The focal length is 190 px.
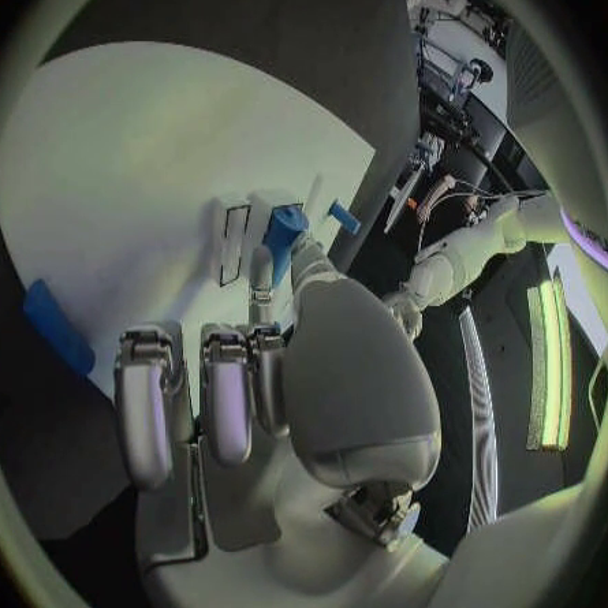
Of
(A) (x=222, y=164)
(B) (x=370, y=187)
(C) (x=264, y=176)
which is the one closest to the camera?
(A) (x=222, y=164)

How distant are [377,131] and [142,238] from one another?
1.029ft

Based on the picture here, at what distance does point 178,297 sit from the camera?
0.116m

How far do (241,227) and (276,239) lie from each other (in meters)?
0.028

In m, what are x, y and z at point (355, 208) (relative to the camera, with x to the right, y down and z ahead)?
(0.109, -0.158, 0.355)

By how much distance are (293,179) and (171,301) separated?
0.129 m

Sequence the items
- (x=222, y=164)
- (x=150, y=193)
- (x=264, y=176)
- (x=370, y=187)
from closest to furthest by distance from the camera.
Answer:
(x=150, y=193) → (x=222, y=164) → (x=264, y=176) → (x=370, y=187)

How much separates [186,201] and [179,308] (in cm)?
7.0

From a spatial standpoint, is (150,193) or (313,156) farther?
(313,156)

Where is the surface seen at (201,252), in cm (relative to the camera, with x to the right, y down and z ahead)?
(-7.1, -2.9, 11.4)

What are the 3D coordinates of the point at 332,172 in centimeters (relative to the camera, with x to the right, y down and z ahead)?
(3.6, -12.5, 19.8)

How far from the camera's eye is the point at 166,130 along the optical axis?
0.054 meters

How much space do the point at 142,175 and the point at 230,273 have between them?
8.7cm

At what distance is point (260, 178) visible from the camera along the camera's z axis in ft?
0.395

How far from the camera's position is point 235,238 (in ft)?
0.391

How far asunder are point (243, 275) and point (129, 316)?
0.308 ft

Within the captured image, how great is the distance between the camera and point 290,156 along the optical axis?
130mm

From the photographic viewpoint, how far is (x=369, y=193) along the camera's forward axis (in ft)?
1.240

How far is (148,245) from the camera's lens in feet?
0.252

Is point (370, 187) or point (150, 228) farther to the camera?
point (370, 187)

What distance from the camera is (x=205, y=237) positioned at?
4.35 inches

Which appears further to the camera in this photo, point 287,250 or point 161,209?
point 287,250

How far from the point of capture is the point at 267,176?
0.411 ft
